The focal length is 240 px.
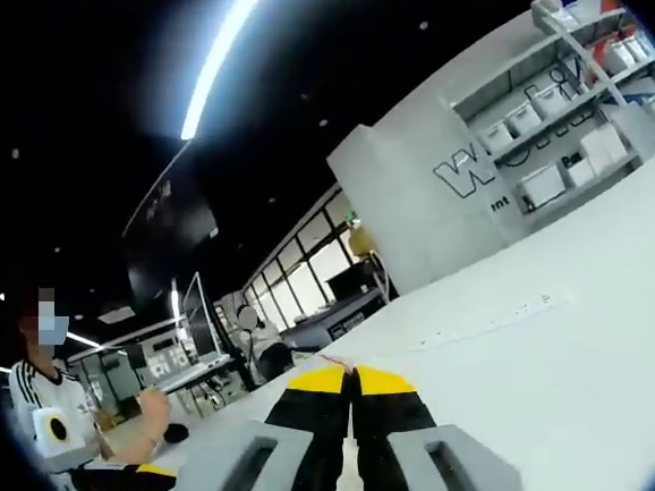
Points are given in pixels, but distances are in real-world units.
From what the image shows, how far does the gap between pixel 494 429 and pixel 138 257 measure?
3.622 ft

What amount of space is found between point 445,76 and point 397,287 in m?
2.643

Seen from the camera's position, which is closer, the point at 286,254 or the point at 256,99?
the point at 256,99

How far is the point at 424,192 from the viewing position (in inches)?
98.71

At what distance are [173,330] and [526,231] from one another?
22.820 feet

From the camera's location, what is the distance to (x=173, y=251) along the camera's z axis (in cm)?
66.0

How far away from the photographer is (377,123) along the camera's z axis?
2746 mm

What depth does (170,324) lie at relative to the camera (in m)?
4.852

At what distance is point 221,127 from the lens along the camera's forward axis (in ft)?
7.037

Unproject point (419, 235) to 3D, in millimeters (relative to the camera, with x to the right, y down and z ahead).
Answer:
(1009, -118, 2495)

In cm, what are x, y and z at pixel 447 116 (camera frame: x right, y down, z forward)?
(129.3, -146.2, 214.8)

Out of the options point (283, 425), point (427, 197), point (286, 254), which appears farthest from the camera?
point (286, 254)

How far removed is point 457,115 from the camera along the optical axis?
5.106 ft

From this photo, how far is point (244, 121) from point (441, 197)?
7.535 feet

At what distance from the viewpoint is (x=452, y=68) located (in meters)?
1.929

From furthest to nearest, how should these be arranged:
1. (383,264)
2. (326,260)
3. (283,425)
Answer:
(326,260), (383,264), (283,425)

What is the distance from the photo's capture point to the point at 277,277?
18.448 feet

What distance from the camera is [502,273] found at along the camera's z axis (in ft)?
1.644

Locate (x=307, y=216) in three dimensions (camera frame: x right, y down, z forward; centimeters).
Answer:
(-38.4, -56.9, 460.6)

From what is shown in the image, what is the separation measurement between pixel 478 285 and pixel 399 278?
223.6 cm

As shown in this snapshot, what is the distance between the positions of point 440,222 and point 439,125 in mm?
1123

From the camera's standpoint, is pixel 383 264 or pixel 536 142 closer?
pixel 536 142

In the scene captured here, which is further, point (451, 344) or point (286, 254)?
point (286, 254)
